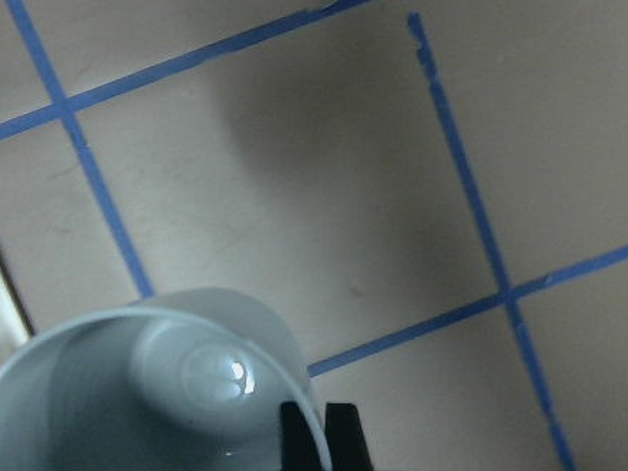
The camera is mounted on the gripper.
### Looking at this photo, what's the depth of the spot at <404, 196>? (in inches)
Somewhere near 18.6 inches.

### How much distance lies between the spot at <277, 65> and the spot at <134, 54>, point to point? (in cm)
Just about 9.4 centimeters.

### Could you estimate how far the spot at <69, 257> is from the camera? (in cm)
44.7 centimeters, roughly.

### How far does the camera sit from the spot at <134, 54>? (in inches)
Around 16.7 inches.

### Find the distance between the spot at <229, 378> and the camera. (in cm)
Around 22.0 centimeters.

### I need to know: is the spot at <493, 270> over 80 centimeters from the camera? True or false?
False.

